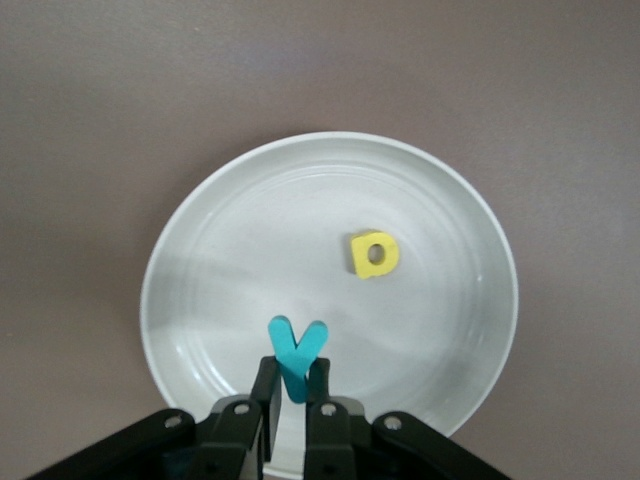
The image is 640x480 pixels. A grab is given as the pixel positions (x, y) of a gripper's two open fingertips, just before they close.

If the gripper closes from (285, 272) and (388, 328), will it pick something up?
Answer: No

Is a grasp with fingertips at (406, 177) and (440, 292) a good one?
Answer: No

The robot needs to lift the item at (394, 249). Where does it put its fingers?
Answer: [[332, 261], [416, 241]]

